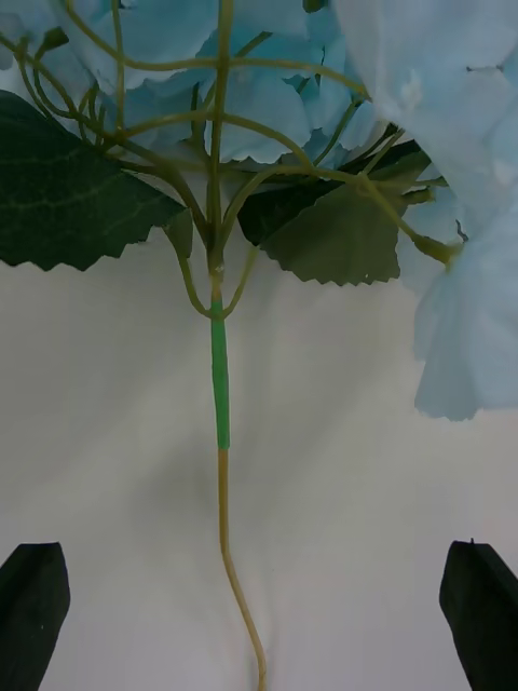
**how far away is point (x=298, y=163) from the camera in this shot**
11.3 centimetres

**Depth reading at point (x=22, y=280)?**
13.6 centimetres

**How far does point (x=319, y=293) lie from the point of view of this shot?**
16.5 centimetres

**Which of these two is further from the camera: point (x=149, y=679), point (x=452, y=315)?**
point (x=149, y=679)

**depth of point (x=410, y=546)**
19.8 centimetres

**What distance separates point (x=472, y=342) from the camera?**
7.0 centimetres

